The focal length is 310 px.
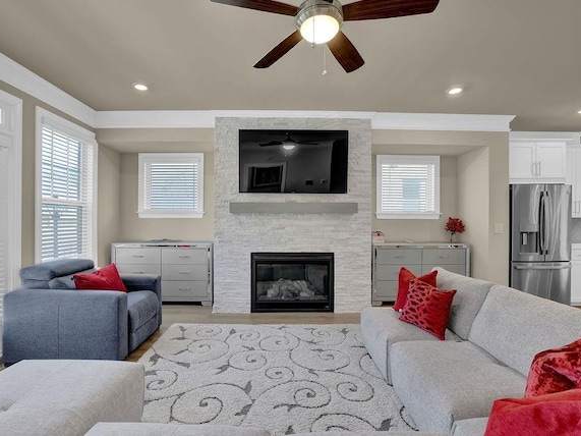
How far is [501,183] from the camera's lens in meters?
4.33

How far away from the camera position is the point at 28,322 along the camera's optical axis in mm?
2377

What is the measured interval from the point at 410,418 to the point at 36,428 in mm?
1879

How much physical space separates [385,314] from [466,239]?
2.86 meters

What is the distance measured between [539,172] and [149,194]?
565 cm

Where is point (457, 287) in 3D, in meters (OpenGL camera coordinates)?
(1.27, -0.53, -2.43)

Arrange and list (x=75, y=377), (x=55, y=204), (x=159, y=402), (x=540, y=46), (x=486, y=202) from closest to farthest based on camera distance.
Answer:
(x=75, y=377) → (x=159, y=402) → (x=540, y=46) → (x=55, y=204) → (x=486, y=202)

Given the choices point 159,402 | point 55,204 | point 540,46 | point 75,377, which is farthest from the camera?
point 55,204

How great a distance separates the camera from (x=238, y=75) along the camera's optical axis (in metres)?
2.99

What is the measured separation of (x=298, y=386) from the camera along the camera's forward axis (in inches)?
85.8

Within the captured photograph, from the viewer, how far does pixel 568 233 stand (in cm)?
428

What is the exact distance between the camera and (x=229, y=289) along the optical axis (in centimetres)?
398

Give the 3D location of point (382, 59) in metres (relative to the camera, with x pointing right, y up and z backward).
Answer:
(0.79, 1.38, -2.74)

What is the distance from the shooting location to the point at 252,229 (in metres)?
4.01

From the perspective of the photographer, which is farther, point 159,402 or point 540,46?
point 540,46

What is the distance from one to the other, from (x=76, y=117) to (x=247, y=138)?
2062 mm

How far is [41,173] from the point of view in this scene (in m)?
3.09

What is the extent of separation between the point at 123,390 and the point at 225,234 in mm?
2598

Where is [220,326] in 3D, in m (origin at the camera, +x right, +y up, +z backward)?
(-0.78, -1.19, -3.38)

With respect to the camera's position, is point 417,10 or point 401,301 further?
point 401,301

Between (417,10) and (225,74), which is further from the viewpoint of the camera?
(225,74)

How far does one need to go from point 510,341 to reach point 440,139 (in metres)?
3.18

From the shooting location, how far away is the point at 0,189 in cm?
266
